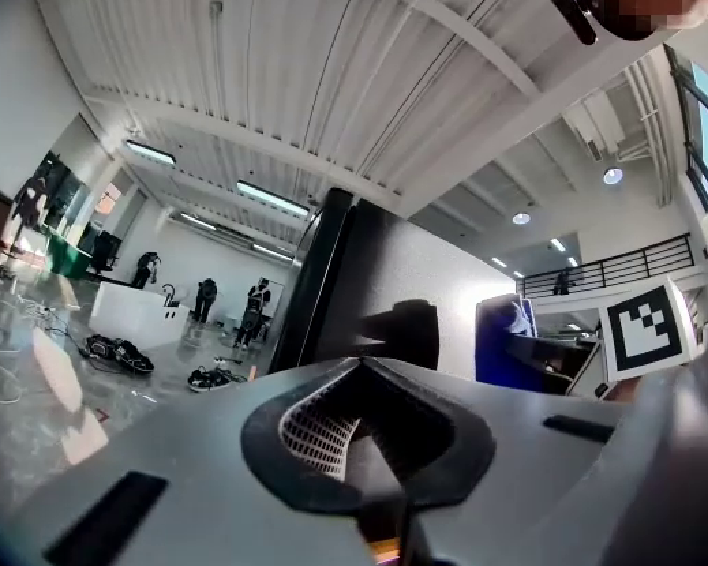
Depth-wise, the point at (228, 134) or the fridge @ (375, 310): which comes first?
The fridge @ (375, 310).
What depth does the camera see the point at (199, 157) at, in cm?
About 271.1 cm.
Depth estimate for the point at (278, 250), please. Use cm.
About 477.4 cm.
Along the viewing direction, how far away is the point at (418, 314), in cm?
About 26.5 cm.
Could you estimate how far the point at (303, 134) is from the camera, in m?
About 1.998 m.
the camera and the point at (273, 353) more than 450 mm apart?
No.
